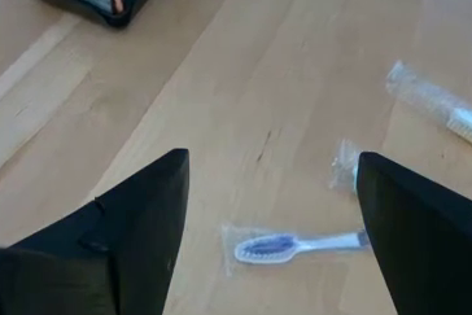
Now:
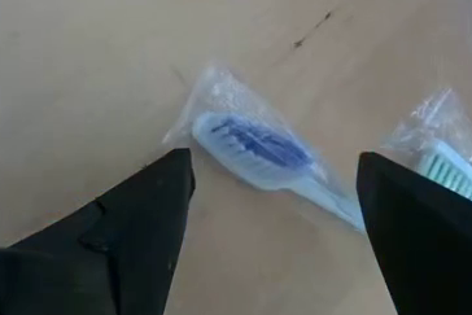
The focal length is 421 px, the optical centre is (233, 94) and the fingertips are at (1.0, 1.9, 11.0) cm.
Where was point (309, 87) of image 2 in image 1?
[274, 187]
